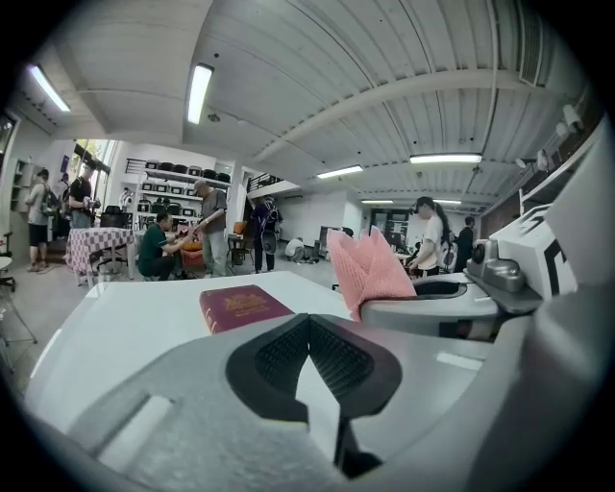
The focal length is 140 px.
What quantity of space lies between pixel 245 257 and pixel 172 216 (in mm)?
2277

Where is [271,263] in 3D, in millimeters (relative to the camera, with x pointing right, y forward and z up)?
(-746, 3002, -434)

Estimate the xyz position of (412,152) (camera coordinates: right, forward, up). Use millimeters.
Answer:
(2339, 2463, 2015)

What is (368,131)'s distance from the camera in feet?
7.28

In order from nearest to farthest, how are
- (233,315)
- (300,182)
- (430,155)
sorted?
(233,315), (430,155), (300,182)

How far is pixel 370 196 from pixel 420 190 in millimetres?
1900

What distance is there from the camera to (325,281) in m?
3.25

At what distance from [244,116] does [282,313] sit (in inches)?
129.11

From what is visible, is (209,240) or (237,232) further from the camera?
(237,232)

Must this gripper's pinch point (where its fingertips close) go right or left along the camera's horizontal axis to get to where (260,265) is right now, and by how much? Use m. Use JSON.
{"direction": "left", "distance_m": 0.950}

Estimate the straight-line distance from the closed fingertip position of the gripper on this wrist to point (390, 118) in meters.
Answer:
3.03

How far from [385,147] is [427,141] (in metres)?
0.88

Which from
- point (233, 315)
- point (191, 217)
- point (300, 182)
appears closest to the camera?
point (233, 315)

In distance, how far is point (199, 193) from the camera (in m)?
1.89

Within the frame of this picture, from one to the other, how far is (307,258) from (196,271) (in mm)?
3401

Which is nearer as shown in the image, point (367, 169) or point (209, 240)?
point (209, 240)

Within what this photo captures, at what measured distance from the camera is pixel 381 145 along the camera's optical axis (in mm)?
2553

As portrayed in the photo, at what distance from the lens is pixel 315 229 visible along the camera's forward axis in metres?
5.97

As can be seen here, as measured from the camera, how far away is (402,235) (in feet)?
16.90

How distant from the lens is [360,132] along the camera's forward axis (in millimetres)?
2298

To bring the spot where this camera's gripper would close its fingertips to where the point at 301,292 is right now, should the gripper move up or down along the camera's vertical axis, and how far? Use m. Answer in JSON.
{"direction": "down", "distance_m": 0.150}

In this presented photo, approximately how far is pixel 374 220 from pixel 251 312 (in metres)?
6.21

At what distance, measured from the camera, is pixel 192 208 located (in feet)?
8.87

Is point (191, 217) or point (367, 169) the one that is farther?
point (367, 169)

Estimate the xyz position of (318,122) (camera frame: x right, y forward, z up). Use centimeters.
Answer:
(19.8, 200.6, 202.4)

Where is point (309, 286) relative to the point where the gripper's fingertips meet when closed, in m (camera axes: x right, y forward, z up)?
(0.007, 0.538, -0.147)

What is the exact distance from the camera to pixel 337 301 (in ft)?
1.77
